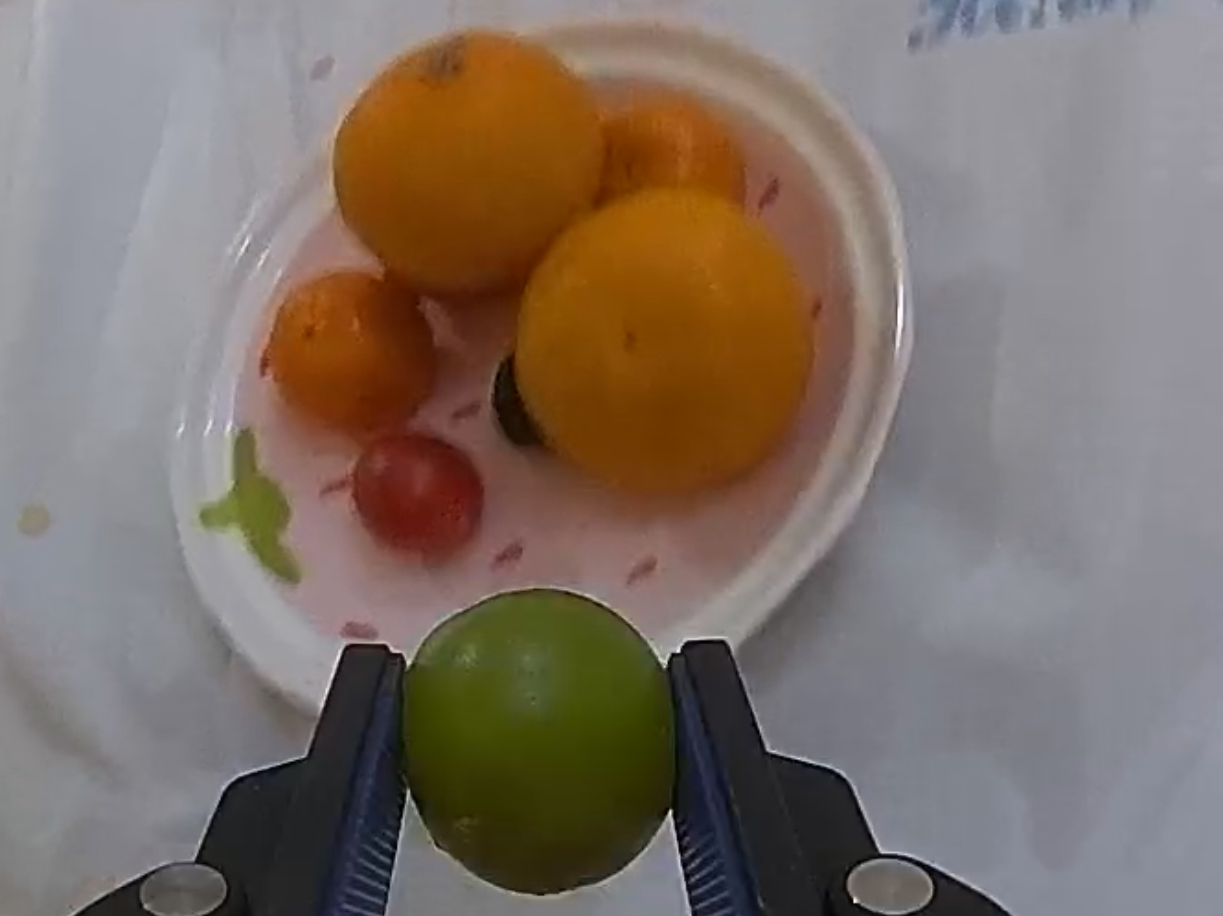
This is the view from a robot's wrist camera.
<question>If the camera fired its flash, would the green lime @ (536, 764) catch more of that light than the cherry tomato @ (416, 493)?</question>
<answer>yes</answer>
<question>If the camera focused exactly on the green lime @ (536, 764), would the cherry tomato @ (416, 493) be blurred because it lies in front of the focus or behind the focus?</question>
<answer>behind the focus</answer>
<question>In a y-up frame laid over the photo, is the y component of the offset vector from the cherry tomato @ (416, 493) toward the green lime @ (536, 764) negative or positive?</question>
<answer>negative</answer>
